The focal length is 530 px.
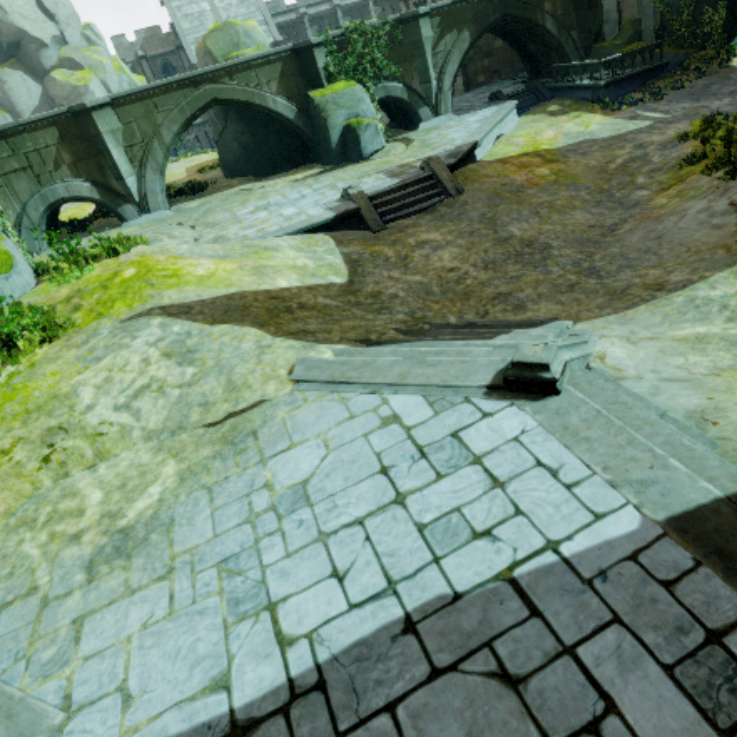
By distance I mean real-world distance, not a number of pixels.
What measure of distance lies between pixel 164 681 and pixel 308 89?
2397 centimetres

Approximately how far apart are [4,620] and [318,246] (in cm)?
1132

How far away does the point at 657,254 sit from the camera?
35.9 ft

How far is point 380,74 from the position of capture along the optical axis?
23861 millimetres

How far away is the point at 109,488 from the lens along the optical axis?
7.59 meters

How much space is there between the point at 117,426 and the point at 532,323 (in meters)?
7.01

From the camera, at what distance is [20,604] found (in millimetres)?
6258

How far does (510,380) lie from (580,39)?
27.8 meters

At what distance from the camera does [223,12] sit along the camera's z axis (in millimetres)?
49524

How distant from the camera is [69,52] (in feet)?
148

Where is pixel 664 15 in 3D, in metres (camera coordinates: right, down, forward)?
(14.58, -17.37, 24.25)

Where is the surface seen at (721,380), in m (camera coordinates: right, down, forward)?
(4.65, 0.14, 6.75)

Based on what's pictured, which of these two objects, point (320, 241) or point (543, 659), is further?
point (320, 241)

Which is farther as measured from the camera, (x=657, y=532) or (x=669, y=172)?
(x=669, y=172)

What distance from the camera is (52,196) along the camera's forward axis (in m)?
22.2

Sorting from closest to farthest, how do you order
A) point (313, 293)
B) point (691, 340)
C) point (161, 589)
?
point (161, 589) < point (691, 340) < point (313, 293)

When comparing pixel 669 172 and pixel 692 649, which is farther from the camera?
pixel 669 172

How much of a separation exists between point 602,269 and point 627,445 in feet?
23.2

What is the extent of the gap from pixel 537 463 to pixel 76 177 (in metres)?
23.3

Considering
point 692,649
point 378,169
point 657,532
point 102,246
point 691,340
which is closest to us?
point 692,649

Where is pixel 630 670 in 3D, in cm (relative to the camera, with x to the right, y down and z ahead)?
(188, 214, 383)

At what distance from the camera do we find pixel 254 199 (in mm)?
21615

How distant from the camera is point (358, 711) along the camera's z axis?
4.21 metres
